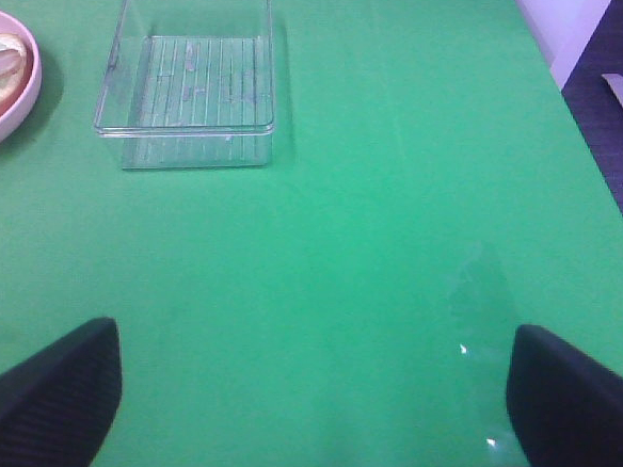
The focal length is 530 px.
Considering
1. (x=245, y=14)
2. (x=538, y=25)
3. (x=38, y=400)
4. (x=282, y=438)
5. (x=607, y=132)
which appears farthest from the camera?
(x=607, y=132)

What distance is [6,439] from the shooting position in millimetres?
78

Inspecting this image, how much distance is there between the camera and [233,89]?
48.3 centimetres

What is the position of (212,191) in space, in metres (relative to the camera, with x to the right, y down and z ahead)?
(-0.077, -0.033, 0.417)

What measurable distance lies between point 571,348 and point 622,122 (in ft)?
4.559

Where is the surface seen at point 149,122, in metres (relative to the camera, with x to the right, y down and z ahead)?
(-0.137, -0.095, 0.456)

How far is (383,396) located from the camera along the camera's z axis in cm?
33.4

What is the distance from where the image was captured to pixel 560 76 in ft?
1.863

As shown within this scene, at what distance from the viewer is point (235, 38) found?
52.4 cm

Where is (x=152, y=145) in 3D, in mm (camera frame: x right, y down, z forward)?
(-120, -66, 404)

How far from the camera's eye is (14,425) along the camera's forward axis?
7.9cm

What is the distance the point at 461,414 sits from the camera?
0.330 metres

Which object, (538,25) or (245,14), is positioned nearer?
(245,14)

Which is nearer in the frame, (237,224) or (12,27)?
(237,224)

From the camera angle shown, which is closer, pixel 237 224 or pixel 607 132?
pixel 237 224

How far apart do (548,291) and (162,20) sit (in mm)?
422

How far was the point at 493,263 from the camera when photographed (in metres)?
0.391

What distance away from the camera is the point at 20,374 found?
9.0 cm

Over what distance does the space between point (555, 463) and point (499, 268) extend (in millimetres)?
300

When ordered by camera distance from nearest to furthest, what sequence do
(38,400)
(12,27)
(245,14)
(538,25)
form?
(38,400) → (12,27) → (245,14) → (538,25)

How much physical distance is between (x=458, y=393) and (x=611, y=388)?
259mm

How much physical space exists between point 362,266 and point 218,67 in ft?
0.807

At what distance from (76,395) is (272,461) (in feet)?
0.773
